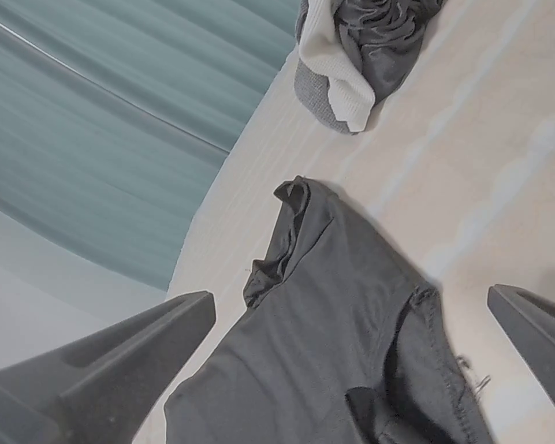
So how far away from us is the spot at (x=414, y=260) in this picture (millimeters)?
164 millimeters
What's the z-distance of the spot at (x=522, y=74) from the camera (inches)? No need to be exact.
5 inches
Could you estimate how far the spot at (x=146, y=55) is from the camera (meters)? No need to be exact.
1.44 meters
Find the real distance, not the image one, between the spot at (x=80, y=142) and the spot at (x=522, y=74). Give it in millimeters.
2279 millimeters
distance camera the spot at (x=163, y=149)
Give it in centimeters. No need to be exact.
182 centimeters
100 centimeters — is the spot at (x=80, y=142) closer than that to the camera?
Nope
